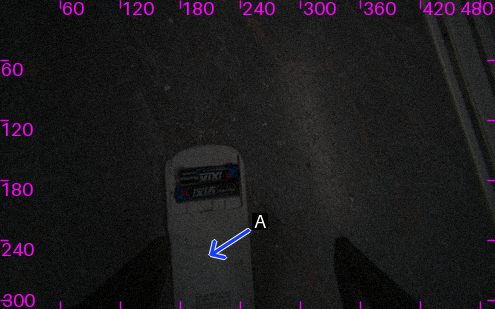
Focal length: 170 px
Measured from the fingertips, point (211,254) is 4.1 cm away.
